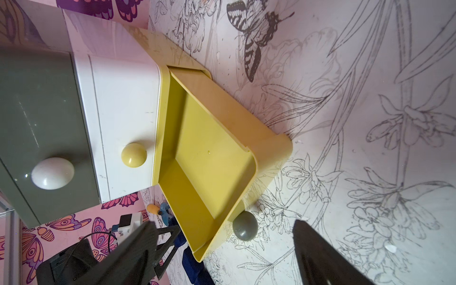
[INFO] L/R offset from the fingertips to the white ball knob: Left 15.9 centimetres
[INFO] the white ball knob depth along approach from fingertips: 5.5 centimetres
